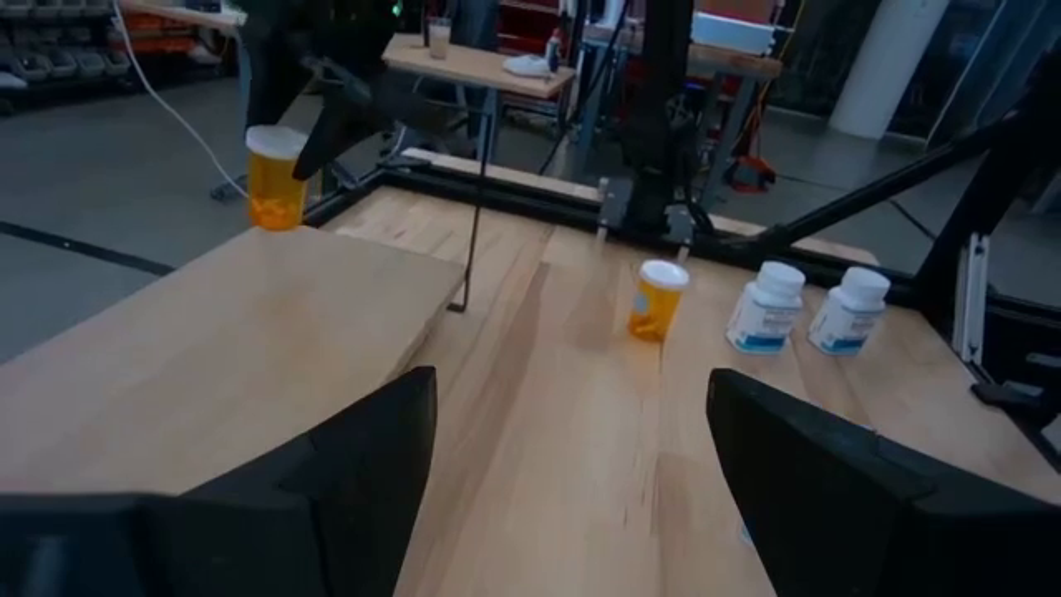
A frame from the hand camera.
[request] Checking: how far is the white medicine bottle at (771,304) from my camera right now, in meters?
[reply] Around 0.495 meters.
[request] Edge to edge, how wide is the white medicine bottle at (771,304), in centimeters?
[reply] About 5.3 centimeters, judging by the image.
